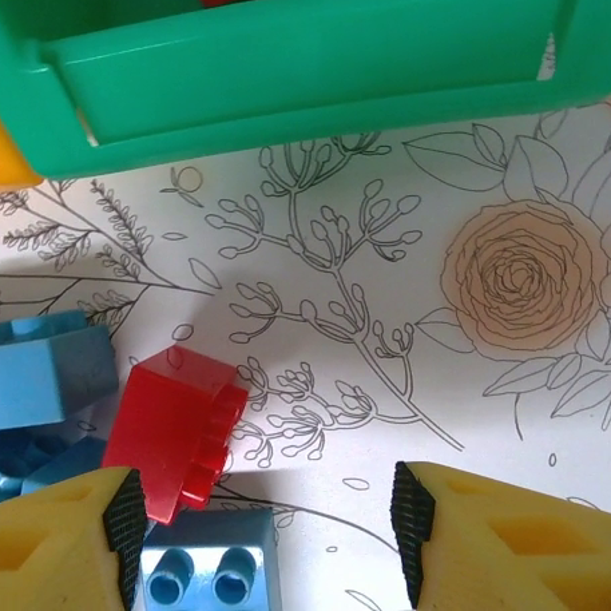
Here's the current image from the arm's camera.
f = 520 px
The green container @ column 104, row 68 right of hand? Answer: No.
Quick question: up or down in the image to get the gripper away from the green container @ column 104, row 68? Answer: Down.
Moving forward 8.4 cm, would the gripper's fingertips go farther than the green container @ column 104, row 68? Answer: Yes.
